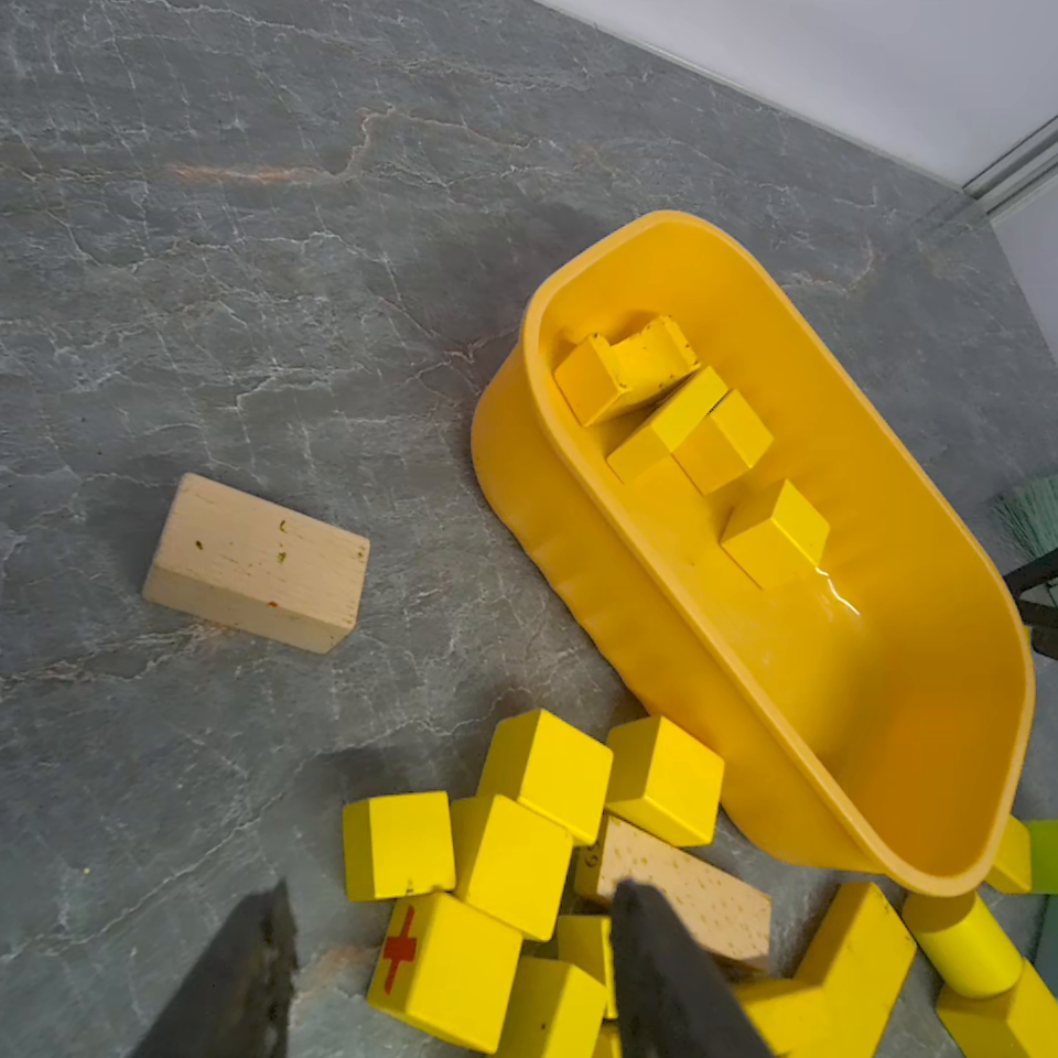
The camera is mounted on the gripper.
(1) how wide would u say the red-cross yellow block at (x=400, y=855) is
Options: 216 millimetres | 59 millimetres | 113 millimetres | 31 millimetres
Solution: 31 millimetres
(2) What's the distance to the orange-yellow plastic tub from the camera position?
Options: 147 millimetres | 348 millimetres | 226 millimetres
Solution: 348 millimetres
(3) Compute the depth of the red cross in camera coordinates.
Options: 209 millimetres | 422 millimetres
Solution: 209 millimetres
